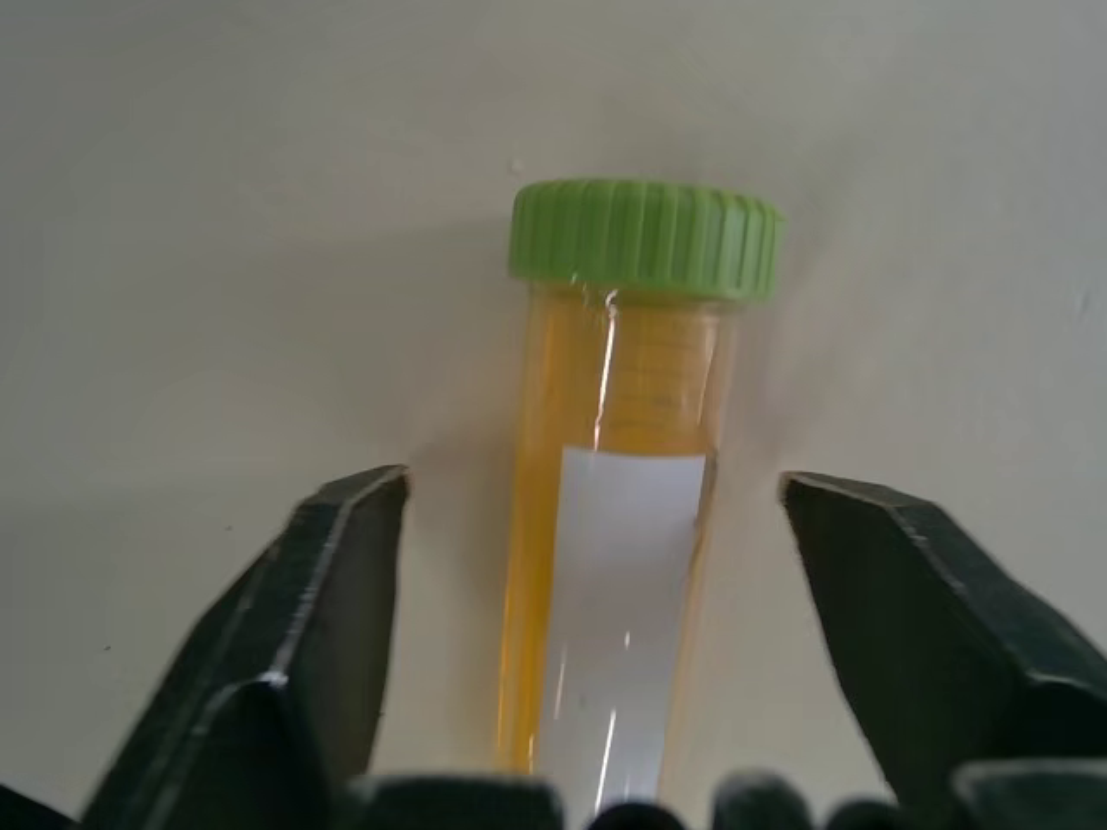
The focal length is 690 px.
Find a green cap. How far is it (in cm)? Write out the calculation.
Location: (682, 241)
Opposite edges: (513, 224), (775, 249)
Apparent size = √((775 - 513)² + (249 - 224)²) = 263 px
True size ≈ 3.4 cm
Distance from the camera = focal length · true size / apparent size = 690 · 3.4 / 263 = 8.9 cm
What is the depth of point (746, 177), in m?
0.108
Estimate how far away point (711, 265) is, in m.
0.083
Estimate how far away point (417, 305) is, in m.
0.112
